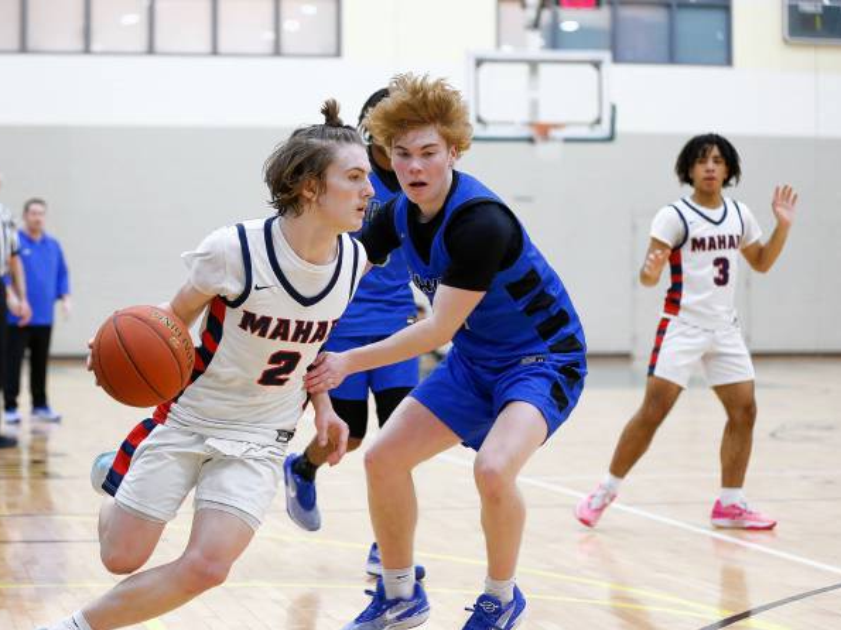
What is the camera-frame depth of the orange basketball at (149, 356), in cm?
349.8
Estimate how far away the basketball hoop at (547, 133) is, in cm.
1546.1
